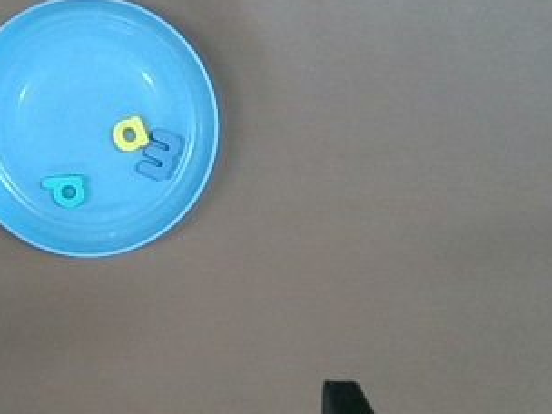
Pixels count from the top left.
Measured from the camera, pixel (322,37) is 549 millimeters away.
The estimated depth of pixel (454,291) from the camera is 604 millimeters.
The estimated depth of pixel (104,17) from the camera is 510 millimeters.
The camera depth at pixel (9,95) is 514 millimeters.
Pixel (126,109) lies at roughly 532 millimeters from the camera.
Measured from the camera, pixel (162,404) is 587 millimeters away.
From where the picture was taken, pixel (349,95) is about 561 millimeters away.
